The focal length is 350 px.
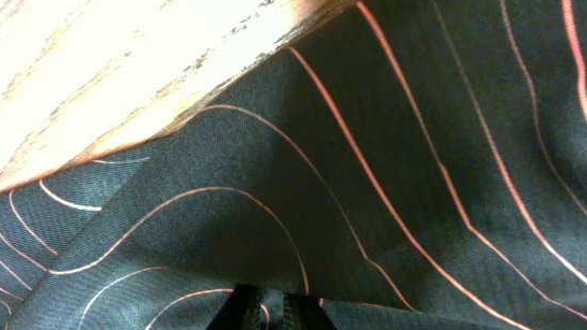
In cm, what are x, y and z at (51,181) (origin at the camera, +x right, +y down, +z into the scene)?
(-6.8, 0.5, 9.3)

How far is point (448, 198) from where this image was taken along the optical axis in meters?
0.080

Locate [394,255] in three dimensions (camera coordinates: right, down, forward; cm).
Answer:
(2.4, 2.2, 8.6)

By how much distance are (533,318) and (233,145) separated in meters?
0.086

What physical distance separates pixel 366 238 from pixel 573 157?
4.5 cm

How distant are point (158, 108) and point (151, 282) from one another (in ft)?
0.168

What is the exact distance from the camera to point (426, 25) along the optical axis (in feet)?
0.227

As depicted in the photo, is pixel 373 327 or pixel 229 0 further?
pixel 373 327

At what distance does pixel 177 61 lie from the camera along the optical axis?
7.3 cm

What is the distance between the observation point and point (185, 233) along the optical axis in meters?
0.090

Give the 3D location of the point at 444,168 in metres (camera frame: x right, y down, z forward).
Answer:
(0.033, 0.001, 0.078)

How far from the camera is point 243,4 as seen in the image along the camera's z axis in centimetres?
6.7

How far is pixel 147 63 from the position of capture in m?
0.073

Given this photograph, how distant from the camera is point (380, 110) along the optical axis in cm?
7.5

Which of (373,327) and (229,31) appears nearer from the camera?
(229,31)

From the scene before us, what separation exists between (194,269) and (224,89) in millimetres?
49

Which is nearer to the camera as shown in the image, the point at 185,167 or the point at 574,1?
the point at 574,1

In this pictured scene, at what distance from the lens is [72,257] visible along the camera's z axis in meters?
0.098

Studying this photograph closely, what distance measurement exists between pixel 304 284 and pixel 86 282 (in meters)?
0.067

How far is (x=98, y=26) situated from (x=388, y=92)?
0.062 meters

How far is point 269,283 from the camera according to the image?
0.090 meters
